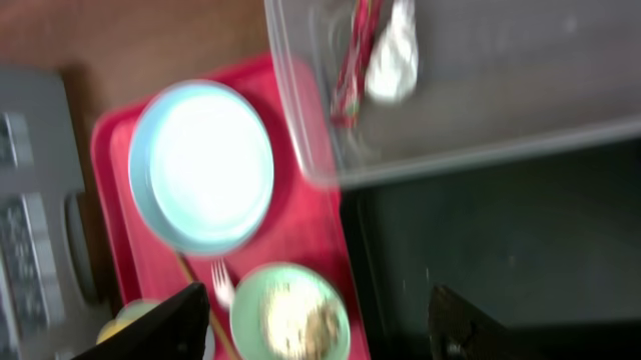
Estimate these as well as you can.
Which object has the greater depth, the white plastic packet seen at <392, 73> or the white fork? white fork
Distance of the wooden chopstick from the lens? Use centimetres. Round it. 37
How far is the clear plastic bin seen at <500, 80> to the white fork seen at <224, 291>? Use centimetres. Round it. 35
